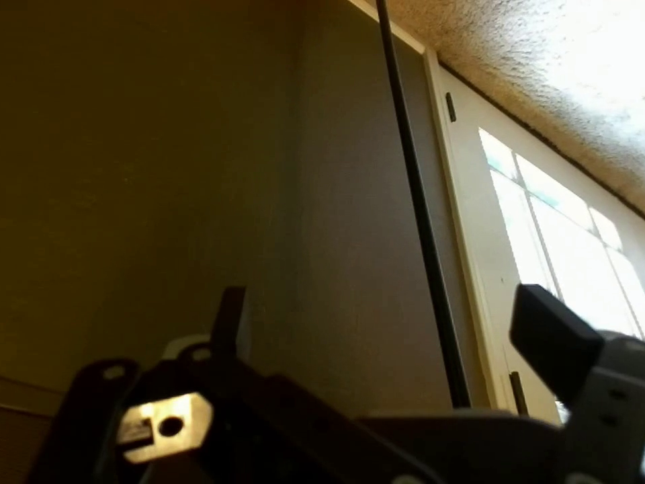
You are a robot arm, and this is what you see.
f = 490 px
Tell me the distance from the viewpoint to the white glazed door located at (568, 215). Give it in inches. 53.8 in
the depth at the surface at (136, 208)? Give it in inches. 20.3 in
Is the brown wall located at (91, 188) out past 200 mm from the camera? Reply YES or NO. YES
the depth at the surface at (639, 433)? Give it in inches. 3.4 in
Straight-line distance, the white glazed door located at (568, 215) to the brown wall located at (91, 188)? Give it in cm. 124.8 cm
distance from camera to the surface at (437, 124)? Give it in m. 1.048 m
